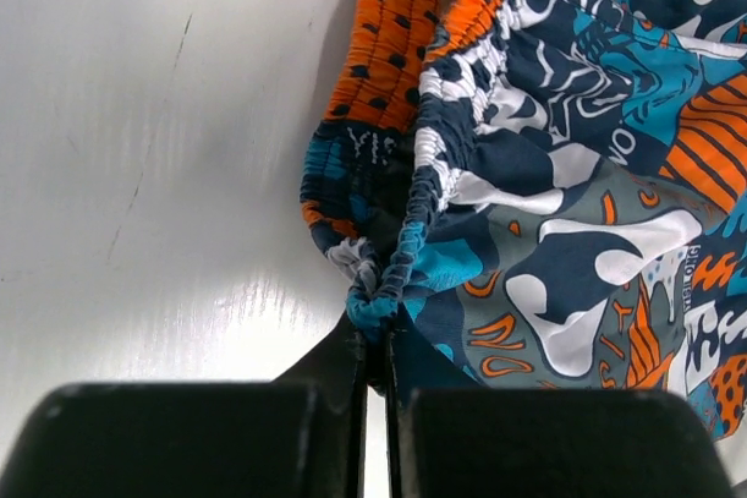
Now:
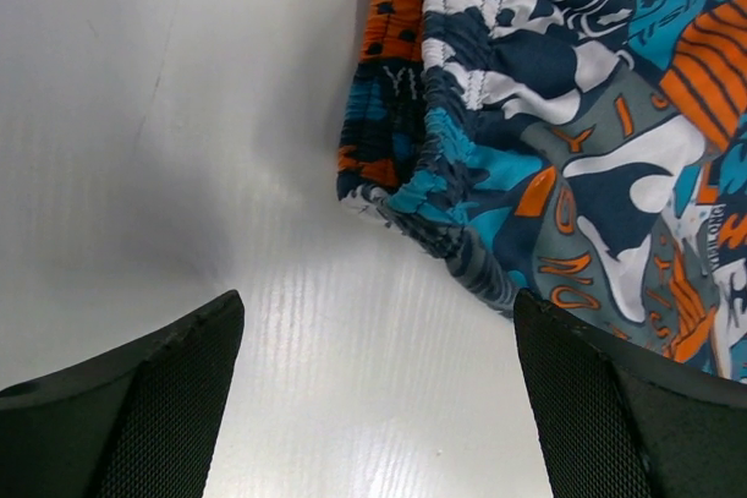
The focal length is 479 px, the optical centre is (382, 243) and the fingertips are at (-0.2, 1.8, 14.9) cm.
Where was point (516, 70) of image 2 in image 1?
[494, 171]
